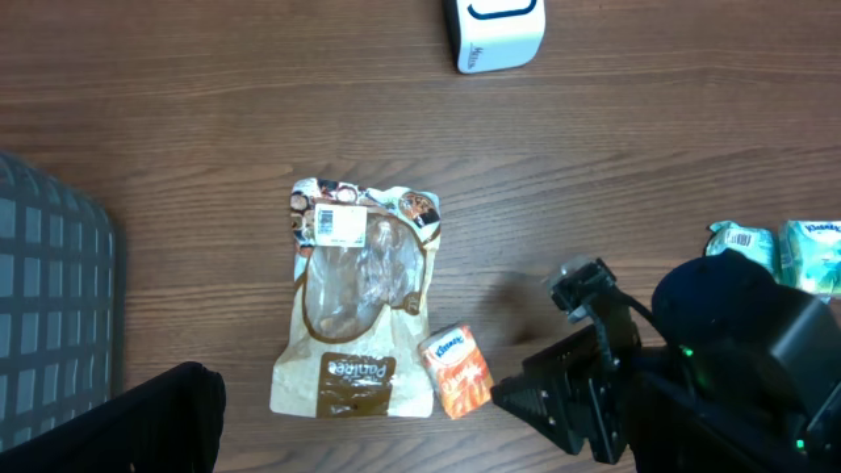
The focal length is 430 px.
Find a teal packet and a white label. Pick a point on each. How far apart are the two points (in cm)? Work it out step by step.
Teal packet: pixel (749, 241), depth ≈ 44.6 cm
White label: pixel (339, 218), depth ≈ 41.0 cm
Gap in the image plane ≈ 42.6 cm
Depth gap = 44.6 − 41.0 = 3.6 cm
Straight-line distance = √(gap in the image plane² + depth gap²) = √(42.6² + 3.6²) = 42.8 cm
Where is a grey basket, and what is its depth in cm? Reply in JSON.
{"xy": [59, 237], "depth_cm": 31.4}
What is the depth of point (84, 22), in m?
0.450
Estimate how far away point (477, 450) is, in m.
0.422
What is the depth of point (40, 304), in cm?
28.9
